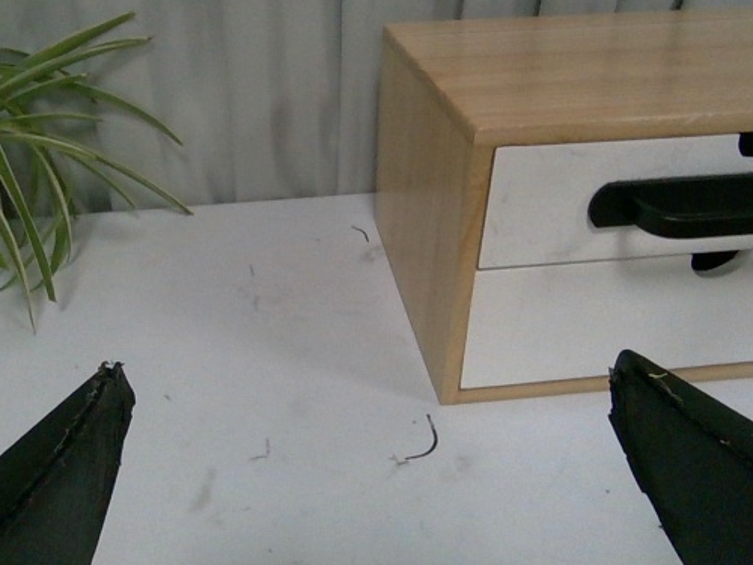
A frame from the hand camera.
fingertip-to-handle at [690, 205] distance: 30.7 centimeters
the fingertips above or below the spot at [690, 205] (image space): below
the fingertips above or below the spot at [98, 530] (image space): above
